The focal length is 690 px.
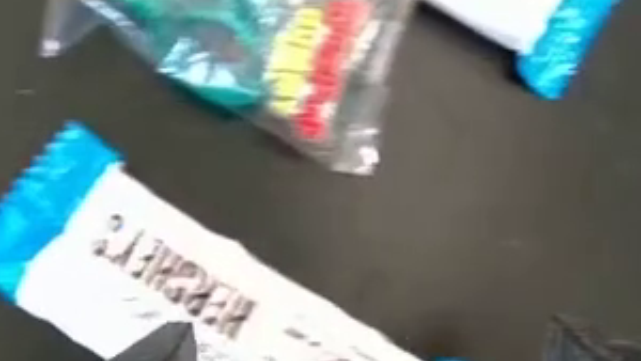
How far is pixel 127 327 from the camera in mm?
118

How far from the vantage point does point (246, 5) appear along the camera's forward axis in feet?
0.45

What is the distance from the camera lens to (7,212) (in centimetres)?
12.2

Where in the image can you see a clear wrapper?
[229, 33]

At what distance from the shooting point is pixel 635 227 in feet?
0.47

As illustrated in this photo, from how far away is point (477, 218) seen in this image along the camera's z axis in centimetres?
14.0

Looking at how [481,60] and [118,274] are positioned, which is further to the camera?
[481,60]

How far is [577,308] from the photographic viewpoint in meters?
0.14

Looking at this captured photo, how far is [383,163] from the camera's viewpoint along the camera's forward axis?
140 mm

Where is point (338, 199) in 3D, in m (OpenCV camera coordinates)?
(0.003, 0.004, 0.138)

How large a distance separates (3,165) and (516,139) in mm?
102

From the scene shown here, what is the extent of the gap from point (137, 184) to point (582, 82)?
3.68 inches

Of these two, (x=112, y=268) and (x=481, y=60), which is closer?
(x=112, y=268)

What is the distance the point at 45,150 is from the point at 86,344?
0.04m

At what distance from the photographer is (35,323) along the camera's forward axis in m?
0.13

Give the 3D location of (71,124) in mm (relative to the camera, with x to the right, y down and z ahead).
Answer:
(-48, -11, 133)

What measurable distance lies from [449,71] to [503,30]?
0.042 ft
